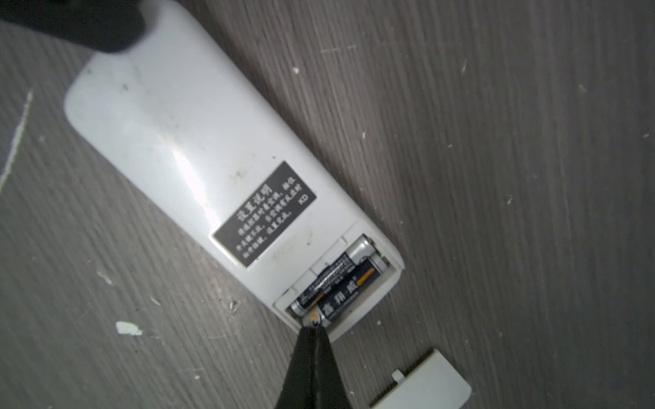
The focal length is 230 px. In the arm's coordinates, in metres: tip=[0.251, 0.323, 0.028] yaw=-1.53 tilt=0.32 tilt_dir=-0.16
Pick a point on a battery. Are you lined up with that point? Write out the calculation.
Battery: pixel (360, 249)
Where the gripper would land: (309, 312)
Gap right in the picture ≈ 0.021 m
Gap up in the picture ≈ 0.032 m
Picture right, in the arm's axes = (cos(yaw), sin(yaw)) = (cos(-1.53), sin(-1.53)) = (0.041, -0.999)
Picture up, in the arm's axes = (-sin(yaw), cos(yaw)) = (0.999, 0.041)
Move = gap right × picture right + gap up × picture up = 0.021 × (0.041, -0.999) + 0.032 × (0.999, 0.041) = (0.033, -0.020) m
Target = tip + move = (0.251, 0.323) + (0.033, -0.020) = (0.284, 0.303) m
Distance to move = √(0.033² + (-0.020)²) = 0.039 m
Lined up (within 0.02 m)? 0.039 ≥ 0.02, so no
